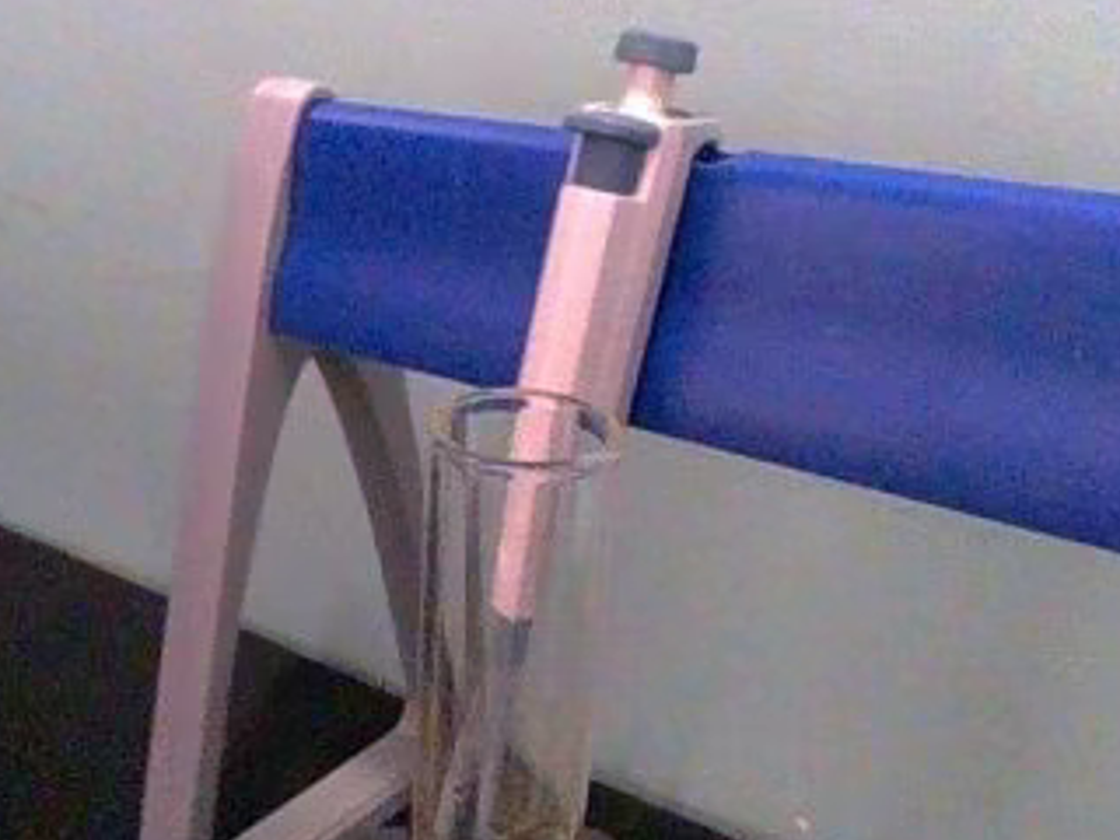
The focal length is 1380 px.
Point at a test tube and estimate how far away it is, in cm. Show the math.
Location: (530, 575)
Endpoints: (418, 764), (585, 775)
Span in pixels = sqrt((585 - 418)^2 + (775 - 764)^2) = 167 px
True span: about 1.5 cm
Depth = focal length * true span / span in pixels = 1380 * 1.5 / 167 = 12.4 cm
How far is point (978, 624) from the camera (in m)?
0.425
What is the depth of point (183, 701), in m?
0.422
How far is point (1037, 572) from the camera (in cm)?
40.9
